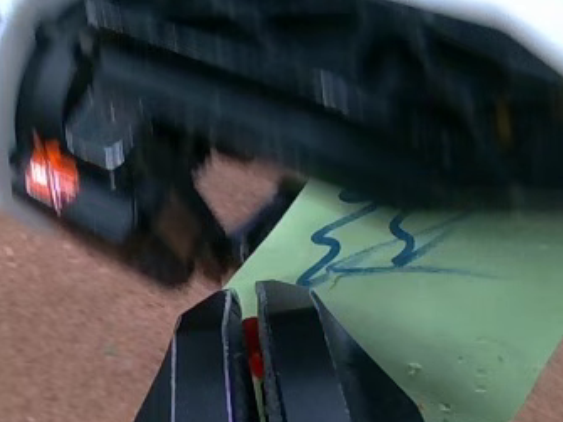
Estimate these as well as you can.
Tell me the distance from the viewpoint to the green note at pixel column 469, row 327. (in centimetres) 10.4 centimetres
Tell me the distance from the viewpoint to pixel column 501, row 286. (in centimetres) 10.5 centimetres
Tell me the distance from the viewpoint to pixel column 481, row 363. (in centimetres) 10.1 centimetres
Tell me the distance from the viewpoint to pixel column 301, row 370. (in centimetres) 7.5 centimetres
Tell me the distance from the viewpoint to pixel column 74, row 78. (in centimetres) 11.5 centimetres
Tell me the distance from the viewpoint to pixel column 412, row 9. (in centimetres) 10.1 centimetres
